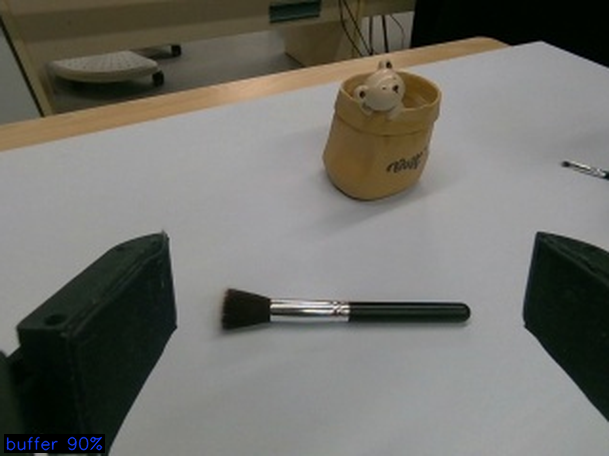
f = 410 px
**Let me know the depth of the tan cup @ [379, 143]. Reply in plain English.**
The camera is separated from the tan cup @ [379, 143] by 29.5 cm.

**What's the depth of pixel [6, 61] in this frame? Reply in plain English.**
The camera sees pixel [6, 61] at a depth of 115.2 cm.

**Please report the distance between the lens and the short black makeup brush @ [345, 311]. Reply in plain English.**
The short black makeup brush @ [345, 311] has a depth from the camera of 24.1 cm.

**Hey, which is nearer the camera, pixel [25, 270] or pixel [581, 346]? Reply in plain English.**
Between pixel [25, 270] and pixel [581, 346], the lens is nearest to pixel [581, 346].

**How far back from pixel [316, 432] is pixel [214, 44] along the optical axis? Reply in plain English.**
The offset in depth of pixel [214, 44] relative to pixel [316, 432] is 203.1 cm.

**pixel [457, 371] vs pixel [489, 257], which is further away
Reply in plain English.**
Of pixel [457, 371] and pixel [489, 257], the one farther from the camera is pixel [489, 257].

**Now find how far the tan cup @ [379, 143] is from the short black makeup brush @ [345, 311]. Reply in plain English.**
Measured point to point, the short black makeup brush @ [345, 311] and the tan cup @ [379, 143] are 12.5 cm apart.

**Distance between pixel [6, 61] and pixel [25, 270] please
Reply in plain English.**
As the crow flies, pixel [6, 61] to pixel [25, 270] is 120.5 cm.

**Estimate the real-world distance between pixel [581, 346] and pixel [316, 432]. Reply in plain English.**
The distance separating pixel [581, 346] and pixel [316, 432] is roughly 15.0 cm.

